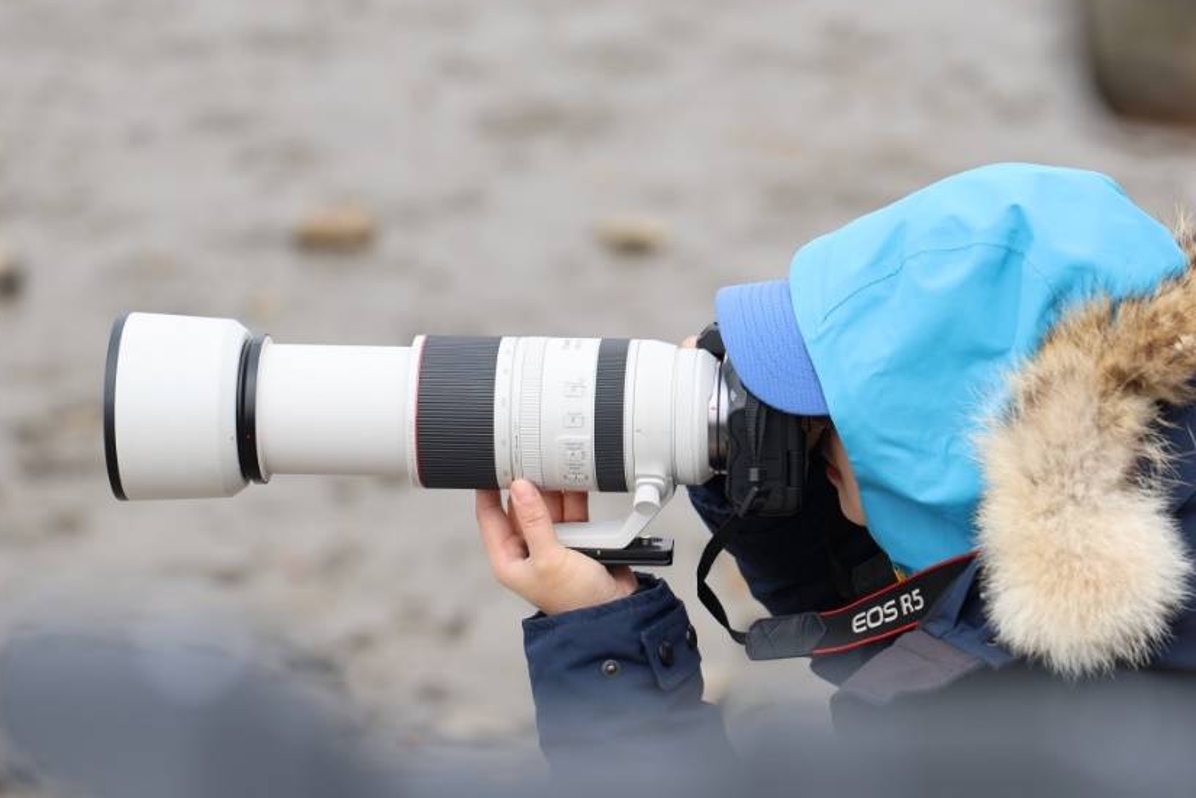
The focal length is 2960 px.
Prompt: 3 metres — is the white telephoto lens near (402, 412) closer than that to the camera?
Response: Yes

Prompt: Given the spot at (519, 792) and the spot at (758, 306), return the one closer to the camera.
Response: The spot at (519, 792) is closer.

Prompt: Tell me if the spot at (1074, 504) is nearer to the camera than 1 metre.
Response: No

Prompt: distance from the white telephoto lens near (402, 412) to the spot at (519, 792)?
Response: About 0.79 metres.

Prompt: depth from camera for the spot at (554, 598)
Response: About 1.79 metres from the camera.

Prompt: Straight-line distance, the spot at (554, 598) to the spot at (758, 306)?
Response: Roughly 0.21 metres.

